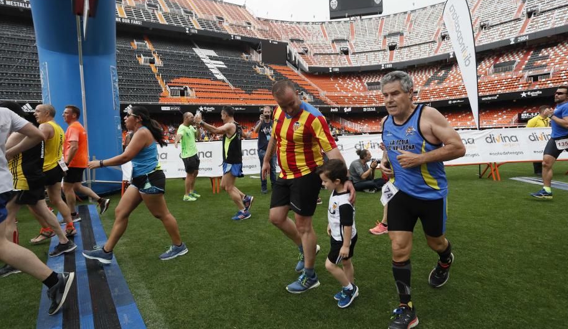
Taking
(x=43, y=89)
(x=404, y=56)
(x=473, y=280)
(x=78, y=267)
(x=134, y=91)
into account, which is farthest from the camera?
(x=404, y=56)

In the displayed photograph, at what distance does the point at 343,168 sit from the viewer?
2.49m

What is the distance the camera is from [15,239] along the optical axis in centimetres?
370

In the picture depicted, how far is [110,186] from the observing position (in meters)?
7.39

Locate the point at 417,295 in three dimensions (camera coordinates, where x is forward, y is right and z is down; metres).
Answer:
(2.70, 1.12, 1.10)

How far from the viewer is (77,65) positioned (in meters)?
6.79

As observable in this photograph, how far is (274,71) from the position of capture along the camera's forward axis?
3472 cm

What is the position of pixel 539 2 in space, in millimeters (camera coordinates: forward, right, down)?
(28836, 23060, -14595)

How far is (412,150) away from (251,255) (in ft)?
7.22

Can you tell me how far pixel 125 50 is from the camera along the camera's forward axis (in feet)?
93.1

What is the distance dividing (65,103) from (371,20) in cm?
4286

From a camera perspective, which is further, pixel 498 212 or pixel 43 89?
pixel 43 89

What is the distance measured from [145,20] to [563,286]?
3405cm

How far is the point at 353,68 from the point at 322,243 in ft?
115

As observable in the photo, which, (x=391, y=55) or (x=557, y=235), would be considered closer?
(x=557, y=235)

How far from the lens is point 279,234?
4437 mm

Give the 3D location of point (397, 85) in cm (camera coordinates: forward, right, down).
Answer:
(232, 83, -58)

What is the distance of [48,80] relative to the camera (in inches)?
262

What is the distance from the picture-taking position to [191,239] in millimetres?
4346

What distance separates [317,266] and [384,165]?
1.28m

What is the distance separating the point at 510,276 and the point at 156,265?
349 centimetres

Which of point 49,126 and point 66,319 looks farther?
point 49,126

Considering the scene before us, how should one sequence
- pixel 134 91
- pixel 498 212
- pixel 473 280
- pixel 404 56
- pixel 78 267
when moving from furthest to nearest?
pixel 404 56
pixel 134 91
pixel 498 212
pixel 78 267
pixel 473 280
